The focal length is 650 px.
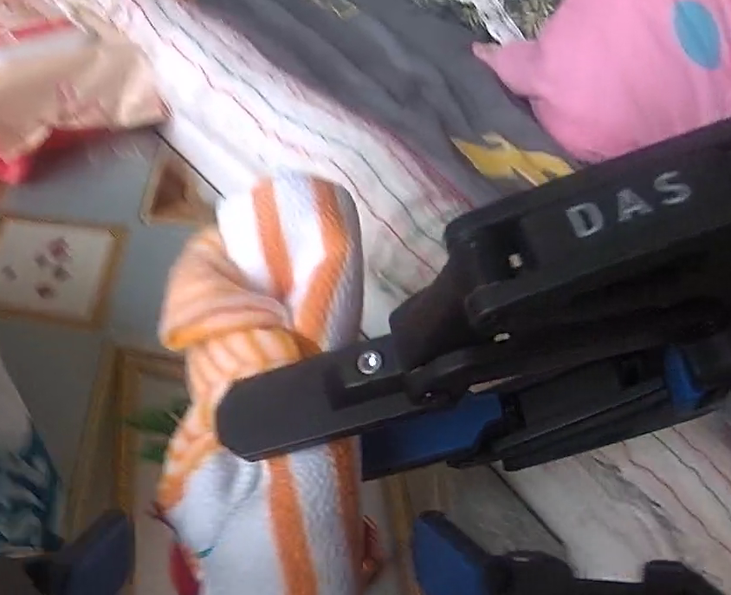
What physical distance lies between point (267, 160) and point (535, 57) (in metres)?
0.267

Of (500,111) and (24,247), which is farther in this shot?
(500,111)

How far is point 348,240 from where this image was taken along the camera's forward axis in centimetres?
18.0

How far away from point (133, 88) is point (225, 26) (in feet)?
0.206

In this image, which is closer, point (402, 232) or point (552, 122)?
point (402, 232)

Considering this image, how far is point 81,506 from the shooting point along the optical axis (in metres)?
0.188

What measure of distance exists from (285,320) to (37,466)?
0.095 m

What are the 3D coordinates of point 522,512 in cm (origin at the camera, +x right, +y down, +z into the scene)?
(6.1, 7.9, 23.3)

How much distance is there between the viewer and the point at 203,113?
0.310 metres

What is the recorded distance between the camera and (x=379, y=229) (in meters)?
0.271

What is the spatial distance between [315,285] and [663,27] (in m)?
0.370

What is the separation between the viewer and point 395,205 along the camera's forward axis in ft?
0.895

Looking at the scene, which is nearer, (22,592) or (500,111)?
(22,592)

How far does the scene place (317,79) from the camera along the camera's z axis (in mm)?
347

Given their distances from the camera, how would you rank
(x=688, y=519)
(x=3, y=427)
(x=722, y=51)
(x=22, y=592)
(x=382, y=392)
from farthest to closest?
(x=722, y=51) > (x=688, y=519) > (x=3, y=427) > (x=382, y=392) > (x=22, y=592)

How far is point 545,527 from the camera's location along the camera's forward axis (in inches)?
9.09

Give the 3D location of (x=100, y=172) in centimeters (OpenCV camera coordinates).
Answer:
(-13.7, -6.9, 32.0)

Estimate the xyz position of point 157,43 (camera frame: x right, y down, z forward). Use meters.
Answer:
(-0.110, -0.144, 0.331)

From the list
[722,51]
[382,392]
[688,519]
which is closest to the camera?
[382,392]

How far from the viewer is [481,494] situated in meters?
0.235

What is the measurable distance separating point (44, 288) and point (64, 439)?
0.078 m

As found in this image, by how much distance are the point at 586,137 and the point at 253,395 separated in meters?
0.363

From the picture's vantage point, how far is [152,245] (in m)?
0.290
